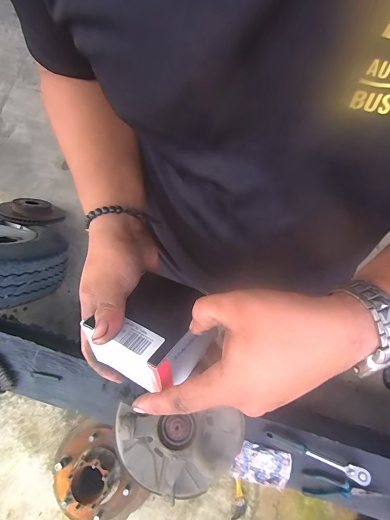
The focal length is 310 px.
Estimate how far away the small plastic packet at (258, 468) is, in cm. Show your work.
Edges: (235, 458), (290, 475)
Physical size ≈ 14.3 cm
Apparent size = √((290 − 235)² + (475 − 458)²) = 58 px
Depth = focal length × physical size / apparent size = 310 × 14.3 / 58 = 76.4 cm
